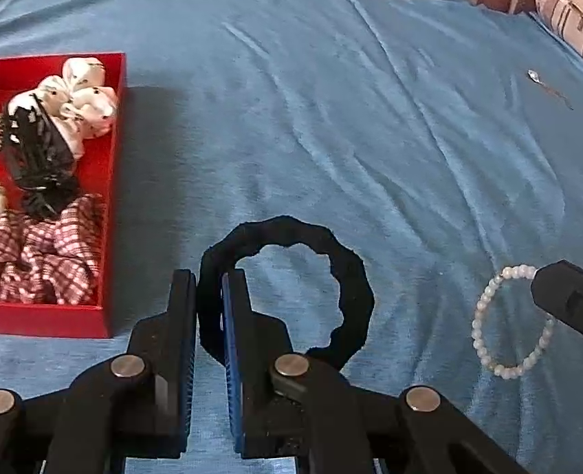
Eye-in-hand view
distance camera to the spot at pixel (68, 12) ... 40 centimeters
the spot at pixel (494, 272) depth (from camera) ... 28 centimeters
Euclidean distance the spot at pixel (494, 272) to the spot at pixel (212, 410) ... 21 centimeters
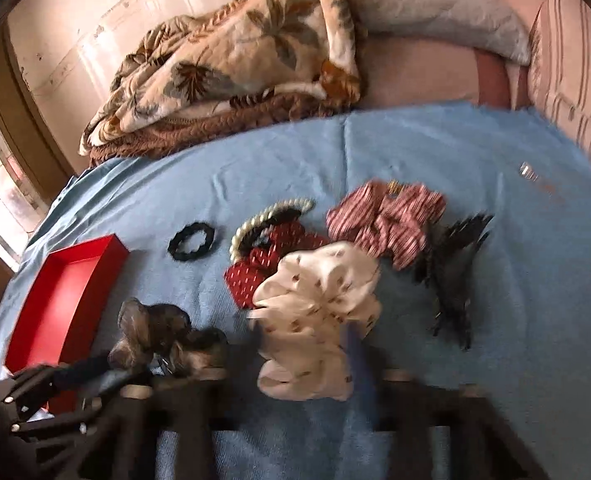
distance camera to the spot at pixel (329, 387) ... 11 centimeters
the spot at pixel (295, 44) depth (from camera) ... 34 centimeters
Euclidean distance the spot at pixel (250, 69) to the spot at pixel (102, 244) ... 36 centimeters
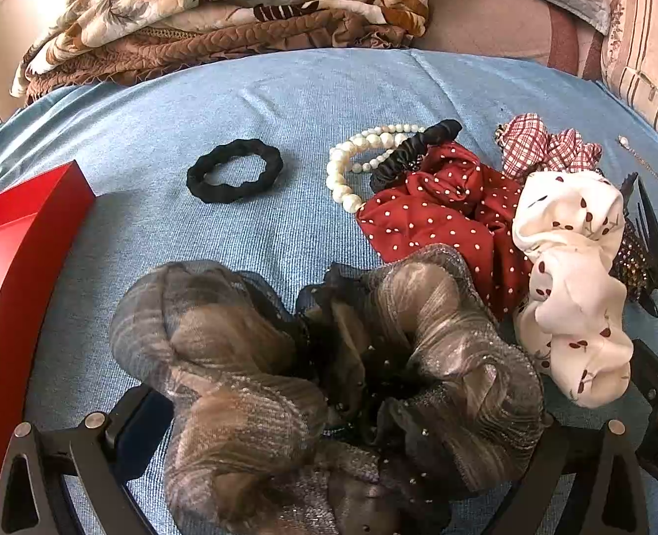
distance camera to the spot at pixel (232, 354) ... 6 centimeters
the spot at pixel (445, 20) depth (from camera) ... 32 centimeters
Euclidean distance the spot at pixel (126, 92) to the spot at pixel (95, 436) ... 42 centimeters
